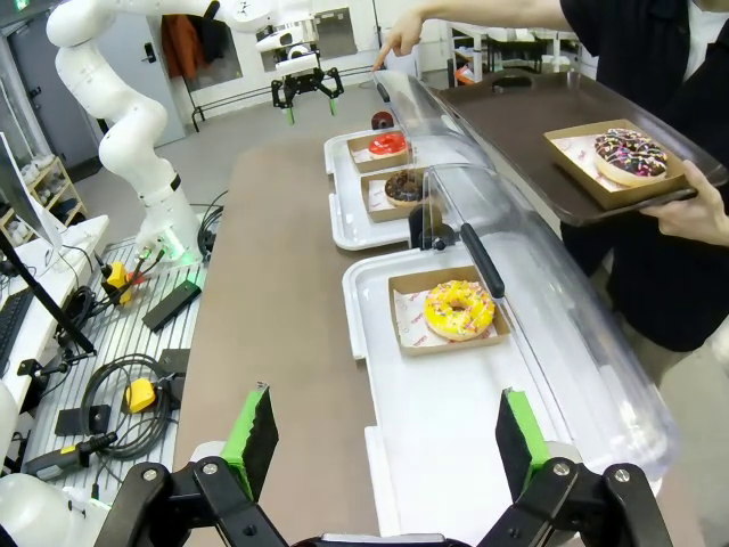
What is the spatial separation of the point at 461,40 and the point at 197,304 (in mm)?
3403

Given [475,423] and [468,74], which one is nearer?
[475,423]

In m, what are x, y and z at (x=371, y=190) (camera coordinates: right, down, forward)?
(0.012, -0.185, 0.811)

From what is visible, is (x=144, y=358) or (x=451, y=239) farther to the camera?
(x=144, y=358)

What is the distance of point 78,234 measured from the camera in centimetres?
109.3

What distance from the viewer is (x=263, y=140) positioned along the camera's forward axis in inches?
127.24

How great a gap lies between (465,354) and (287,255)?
14.34 inches

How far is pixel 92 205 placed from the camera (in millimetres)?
3117

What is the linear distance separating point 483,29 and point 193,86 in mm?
2888

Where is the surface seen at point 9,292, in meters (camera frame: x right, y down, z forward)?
(-1.118, 0.027, 0.949)

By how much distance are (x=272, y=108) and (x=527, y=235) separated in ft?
12.934

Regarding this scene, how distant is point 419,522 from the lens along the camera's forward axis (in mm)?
370

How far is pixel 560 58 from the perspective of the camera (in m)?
2.589

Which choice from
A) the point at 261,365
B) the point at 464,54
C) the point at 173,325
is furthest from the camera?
the point at 464,54

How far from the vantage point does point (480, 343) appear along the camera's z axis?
0.500m

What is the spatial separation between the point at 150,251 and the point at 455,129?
79.3 cm

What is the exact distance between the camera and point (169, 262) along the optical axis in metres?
0.985

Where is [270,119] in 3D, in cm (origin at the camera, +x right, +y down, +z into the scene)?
(-89.1, -153.8, 359.5)

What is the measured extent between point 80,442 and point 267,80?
405.8 centimetres

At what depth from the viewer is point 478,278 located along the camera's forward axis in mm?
585

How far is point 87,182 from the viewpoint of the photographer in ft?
11.733

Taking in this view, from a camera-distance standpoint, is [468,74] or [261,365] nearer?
[261,365]

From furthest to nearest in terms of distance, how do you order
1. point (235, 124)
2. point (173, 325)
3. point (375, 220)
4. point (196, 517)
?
1. point (235, 124)
2. point (173, 325)
3. point (375, 220)
4. point (196, 517)
